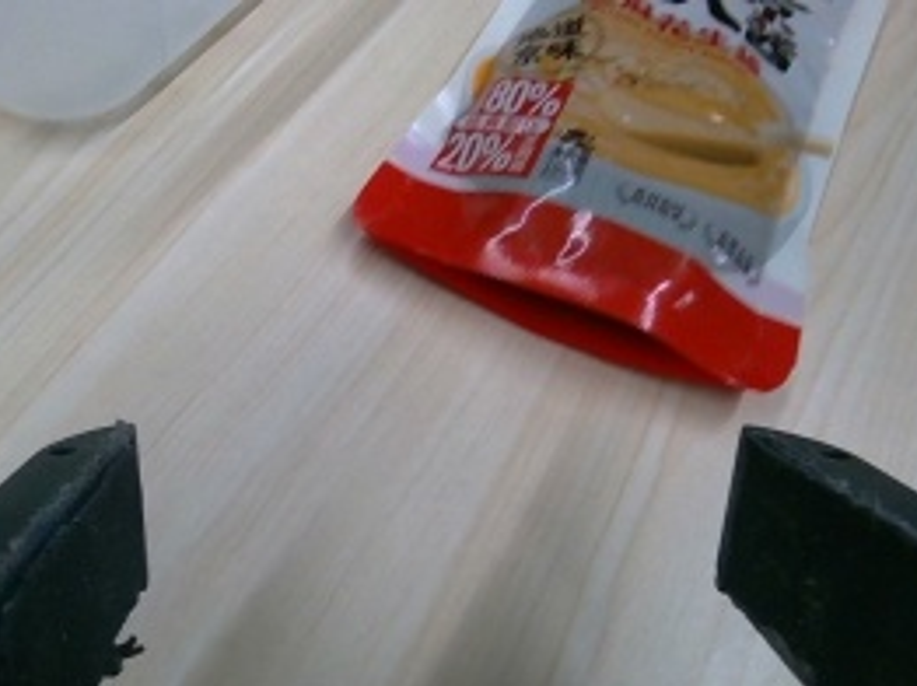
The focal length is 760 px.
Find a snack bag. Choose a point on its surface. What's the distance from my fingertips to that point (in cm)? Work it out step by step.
Where the fingertips would meet: pixel (432, 471), depth ≈ 11.4 cm
Snack bag: pixel (596, 187), depth ≈ 15.3 cm
Ahead = object depth − fingertip depth = 15.3 − 11.4 = 3.9 cm
Right of the fingertips ≈ 3.7 cm
Down from the fingertips ≈ -5.5 cm
Distance = √(ahead² + right² + down²) = √(3.9² + 3.7² + (-5.5)²) = 7.7 cm
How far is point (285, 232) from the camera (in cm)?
16.6
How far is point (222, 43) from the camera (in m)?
0.193
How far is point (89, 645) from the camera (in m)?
0.078
